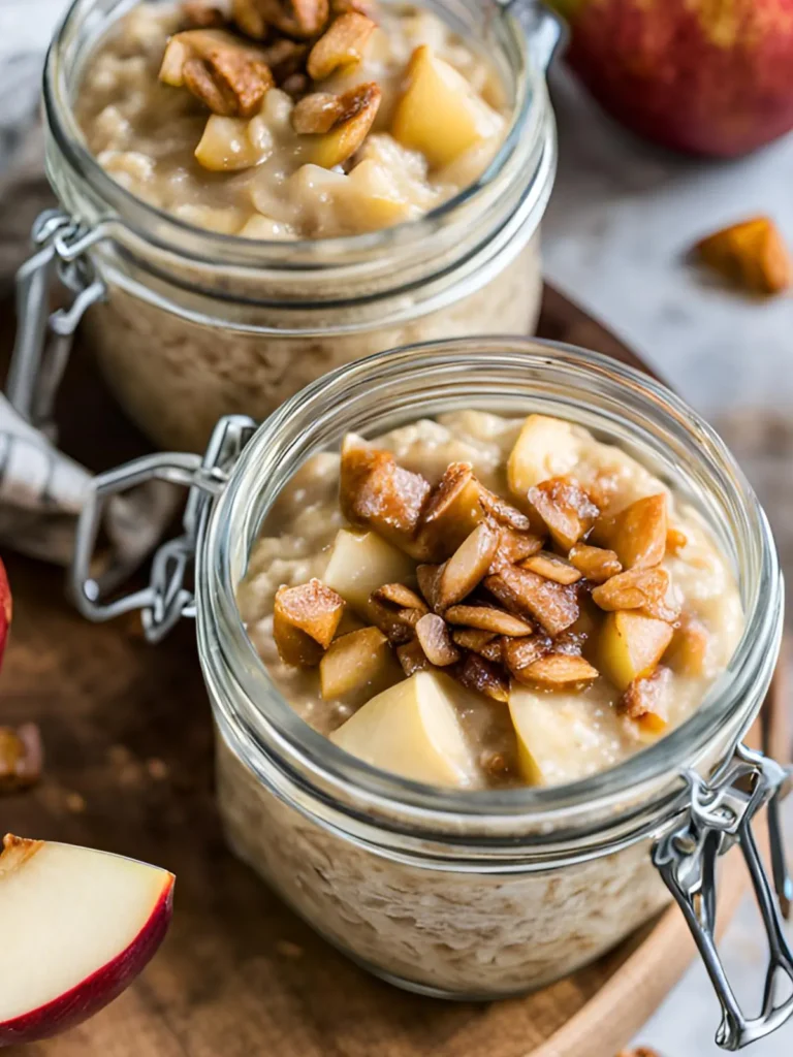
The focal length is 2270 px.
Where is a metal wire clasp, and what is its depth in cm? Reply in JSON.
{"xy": [176, 549], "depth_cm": 40.7}
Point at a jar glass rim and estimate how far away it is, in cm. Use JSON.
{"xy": [484, 802], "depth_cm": 32.8}
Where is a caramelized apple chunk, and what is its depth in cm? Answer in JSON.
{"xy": [381, 492], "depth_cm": 36.9}
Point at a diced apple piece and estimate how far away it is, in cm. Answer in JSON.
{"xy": [412, 733], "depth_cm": 34.1}
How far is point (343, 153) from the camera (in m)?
0.403
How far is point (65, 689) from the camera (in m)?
0.433
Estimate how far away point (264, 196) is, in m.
0.406
